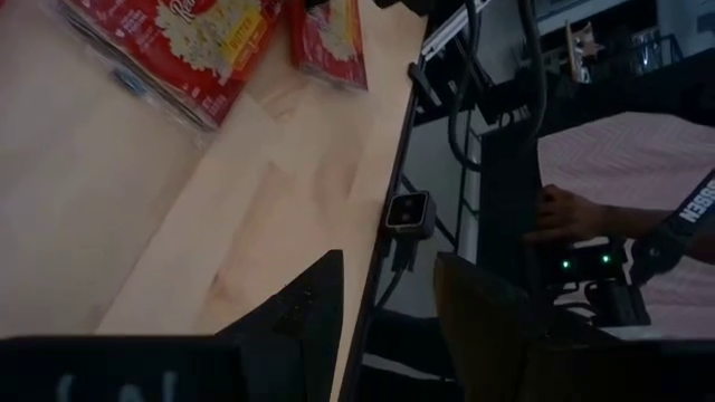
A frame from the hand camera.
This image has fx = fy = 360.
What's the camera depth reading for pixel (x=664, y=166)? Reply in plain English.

Maybe 229.8cm.

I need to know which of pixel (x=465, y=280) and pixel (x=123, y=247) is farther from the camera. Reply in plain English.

Pixel (x=123, y=247) is further.

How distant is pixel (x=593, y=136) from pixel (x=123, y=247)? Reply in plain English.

About 314.0cm apart.

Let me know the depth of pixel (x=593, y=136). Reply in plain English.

Somewhere near 266.7cm.

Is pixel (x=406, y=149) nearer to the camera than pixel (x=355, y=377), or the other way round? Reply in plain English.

pixel (x=355, y=377)

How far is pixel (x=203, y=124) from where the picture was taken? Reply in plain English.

25.1cm.

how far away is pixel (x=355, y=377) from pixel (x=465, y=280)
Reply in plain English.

Straight line: 28.8cm.

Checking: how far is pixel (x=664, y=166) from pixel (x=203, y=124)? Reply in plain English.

I'd say 291.1cm.

